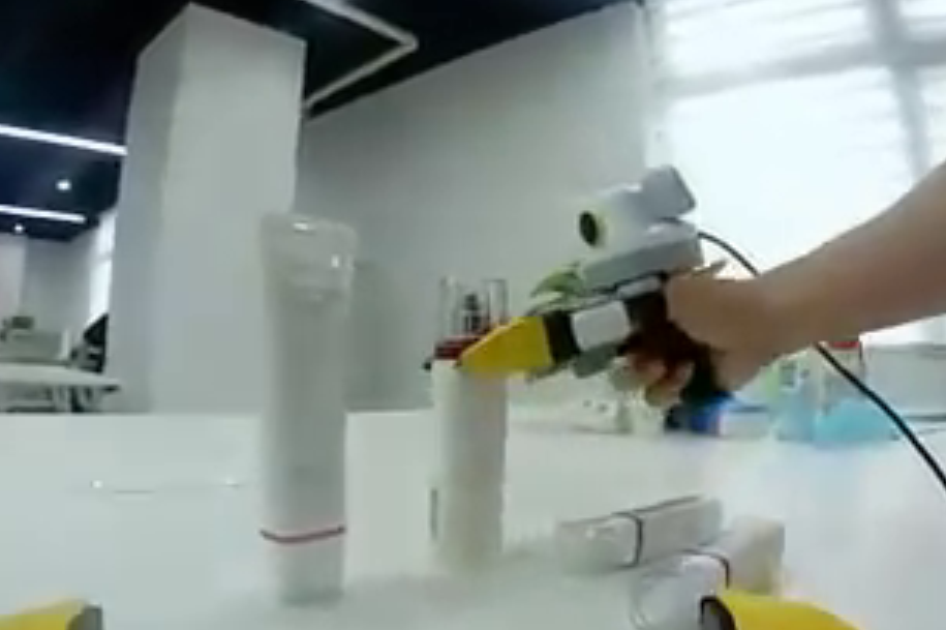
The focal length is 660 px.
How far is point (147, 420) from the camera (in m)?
0.96
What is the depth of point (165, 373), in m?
2.83
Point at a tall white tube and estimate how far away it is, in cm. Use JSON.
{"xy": [305, 252], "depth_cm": 30.4}
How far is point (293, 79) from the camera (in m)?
3.33
